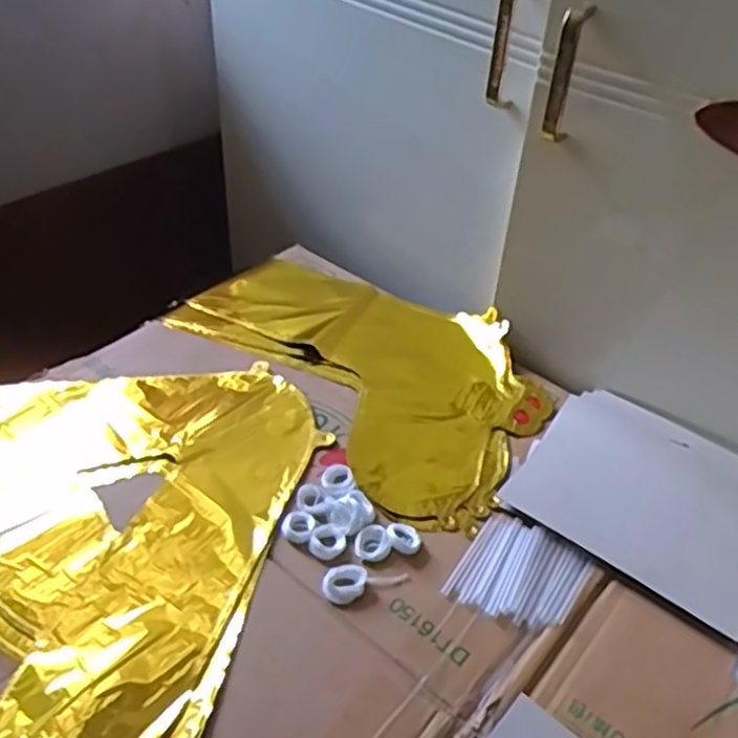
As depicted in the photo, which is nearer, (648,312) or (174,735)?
(174,735)

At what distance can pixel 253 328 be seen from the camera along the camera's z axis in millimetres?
793

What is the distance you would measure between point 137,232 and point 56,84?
296 mm

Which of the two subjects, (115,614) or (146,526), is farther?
(146,526)

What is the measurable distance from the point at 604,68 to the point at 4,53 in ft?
2.41

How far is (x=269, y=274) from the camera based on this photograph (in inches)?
34.02

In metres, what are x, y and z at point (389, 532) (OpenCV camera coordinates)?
(0.016, 0.124, 0.584)

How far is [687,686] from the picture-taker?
51.4cm

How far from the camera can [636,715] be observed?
0.50 m

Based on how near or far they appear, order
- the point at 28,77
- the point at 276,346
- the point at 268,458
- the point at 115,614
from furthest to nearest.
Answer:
the point at 28,77
the point at 276,346
the point at 268,458
the point at 115,614

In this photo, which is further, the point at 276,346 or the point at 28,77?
the point at 28,77

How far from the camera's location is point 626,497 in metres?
0.63

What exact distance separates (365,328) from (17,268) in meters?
0.64

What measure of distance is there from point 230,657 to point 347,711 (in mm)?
86

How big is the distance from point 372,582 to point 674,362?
0.35 m

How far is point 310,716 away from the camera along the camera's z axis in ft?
1.56

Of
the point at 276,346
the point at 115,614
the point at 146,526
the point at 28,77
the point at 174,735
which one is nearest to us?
the point at 174,735

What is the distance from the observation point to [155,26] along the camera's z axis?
111.9 cm

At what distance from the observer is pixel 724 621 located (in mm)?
544

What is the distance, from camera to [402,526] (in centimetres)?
58.9

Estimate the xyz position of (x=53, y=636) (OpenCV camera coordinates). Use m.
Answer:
(-0.212, 0.180, 0.515)

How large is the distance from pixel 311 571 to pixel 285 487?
7.8 cm

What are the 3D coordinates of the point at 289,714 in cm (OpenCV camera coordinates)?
(-4.9, 21.5, 47.7)
